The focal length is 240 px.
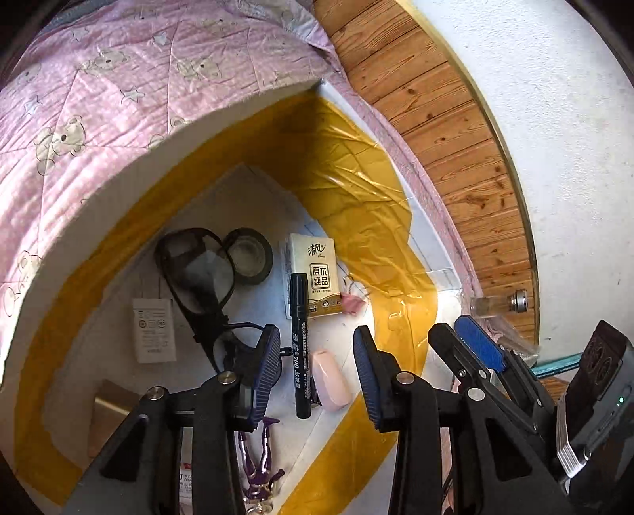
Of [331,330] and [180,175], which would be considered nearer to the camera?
[180,175]

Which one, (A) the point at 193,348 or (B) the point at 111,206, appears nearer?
(B) the point at 111,206

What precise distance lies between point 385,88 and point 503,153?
29.2cm

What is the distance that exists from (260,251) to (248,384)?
143 mm

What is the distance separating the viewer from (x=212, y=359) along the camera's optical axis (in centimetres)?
15.4

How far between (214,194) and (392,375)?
0.185 metres

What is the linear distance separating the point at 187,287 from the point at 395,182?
0.171 metres

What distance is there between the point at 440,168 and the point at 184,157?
1.822 ft

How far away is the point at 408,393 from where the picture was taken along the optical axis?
0.069 meters

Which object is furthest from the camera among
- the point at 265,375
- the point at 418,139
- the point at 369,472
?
the point at 418,139

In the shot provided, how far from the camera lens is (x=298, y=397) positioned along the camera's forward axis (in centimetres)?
18.8

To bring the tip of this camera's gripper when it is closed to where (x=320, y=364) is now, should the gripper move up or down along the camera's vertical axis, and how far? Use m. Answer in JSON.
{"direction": "down", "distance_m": 0.049}

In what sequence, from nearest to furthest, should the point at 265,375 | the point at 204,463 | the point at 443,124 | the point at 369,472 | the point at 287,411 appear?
the point at 204,463 < the point at 265,375 < the point at 369,472 < the point at 287,411 < the point at 443,124

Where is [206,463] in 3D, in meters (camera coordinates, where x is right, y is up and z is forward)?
(-0.028, -0.049, 0.042)

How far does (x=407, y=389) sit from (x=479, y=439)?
31mm

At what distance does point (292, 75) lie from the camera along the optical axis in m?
0.292

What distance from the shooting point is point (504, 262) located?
561mm

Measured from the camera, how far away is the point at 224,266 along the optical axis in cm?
18.2

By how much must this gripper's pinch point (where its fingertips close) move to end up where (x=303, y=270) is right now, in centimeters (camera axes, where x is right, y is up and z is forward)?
(-1.1, 3.3, 8.0)

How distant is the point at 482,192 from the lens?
464 mm

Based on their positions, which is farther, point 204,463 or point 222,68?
point 222,68

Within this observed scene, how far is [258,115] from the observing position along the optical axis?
113 millimetres

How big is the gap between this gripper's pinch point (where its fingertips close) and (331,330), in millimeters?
127

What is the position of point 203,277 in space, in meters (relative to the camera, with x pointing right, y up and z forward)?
(-0.085, -0.007, 0.169)

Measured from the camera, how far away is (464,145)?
40.8 cm

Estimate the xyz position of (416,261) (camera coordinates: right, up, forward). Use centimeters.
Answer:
(9.4, 0.7, 21.8)

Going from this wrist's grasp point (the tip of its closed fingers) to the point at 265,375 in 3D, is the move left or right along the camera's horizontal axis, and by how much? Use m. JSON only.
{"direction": "left", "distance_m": 0.020}
